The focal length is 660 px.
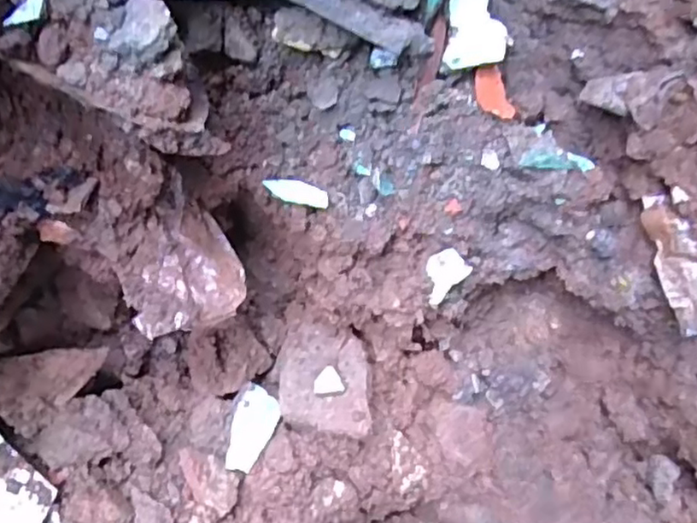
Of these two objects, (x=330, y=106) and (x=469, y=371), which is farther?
(x=469, y=371)

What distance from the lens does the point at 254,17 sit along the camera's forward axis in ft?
1.27

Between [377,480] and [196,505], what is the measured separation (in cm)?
12.3

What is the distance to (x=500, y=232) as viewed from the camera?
446 millimetres

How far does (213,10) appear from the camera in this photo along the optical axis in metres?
0.37

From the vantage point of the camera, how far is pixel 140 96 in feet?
0.90

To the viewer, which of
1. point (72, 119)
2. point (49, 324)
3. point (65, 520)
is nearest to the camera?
point (72, 119)

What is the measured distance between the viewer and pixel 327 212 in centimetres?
40.5

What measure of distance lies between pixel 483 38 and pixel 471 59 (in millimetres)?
15

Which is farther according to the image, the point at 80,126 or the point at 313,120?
the point at 313,120

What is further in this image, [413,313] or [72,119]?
[413,313]

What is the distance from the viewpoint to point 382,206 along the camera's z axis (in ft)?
1.35

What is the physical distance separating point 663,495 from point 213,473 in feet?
0.94

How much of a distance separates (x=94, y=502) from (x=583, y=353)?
336mm

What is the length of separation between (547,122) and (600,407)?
0.20 m

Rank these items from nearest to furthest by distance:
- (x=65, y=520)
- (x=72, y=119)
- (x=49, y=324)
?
(x=72, y=119) → (x=65, y=520) → (x=49, y=324)

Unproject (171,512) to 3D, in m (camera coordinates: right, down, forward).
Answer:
(-0.115, 0.163, 0.423)

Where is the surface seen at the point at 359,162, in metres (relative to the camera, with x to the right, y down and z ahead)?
(0.006, -0.060, 0.403)

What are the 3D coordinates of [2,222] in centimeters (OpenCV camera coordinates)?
(-17.5, -2.0, 32.6)

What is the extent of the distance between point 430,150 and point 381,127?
0.04 m

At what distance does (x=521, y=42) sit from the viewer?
419mm

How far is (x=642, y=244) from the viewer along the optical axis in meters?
0.39

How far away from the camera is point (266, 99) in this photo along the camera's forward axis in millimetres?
404
